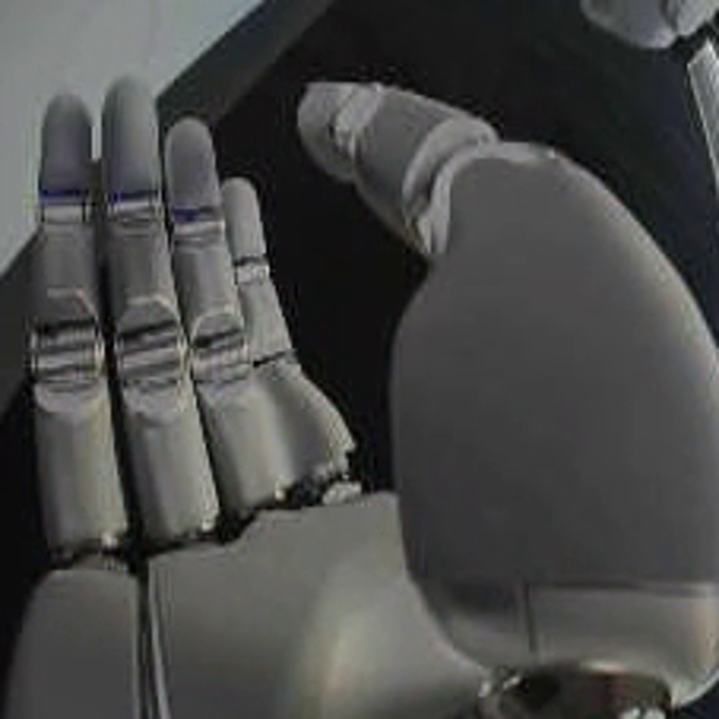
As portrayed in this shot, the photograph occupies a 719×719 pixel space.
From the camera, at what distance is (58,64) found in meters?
0.130

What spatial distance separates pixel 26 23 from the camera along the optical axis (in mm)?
101

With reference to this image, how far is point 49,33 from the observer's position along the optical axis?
0.114 meters

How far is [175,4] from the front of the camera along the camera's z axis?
180mm

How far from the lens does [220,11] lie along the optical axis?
0.226m

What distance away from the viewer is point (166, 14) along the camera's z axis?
178 millimetres

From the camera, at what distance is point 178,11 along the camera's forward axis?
0.187 meters
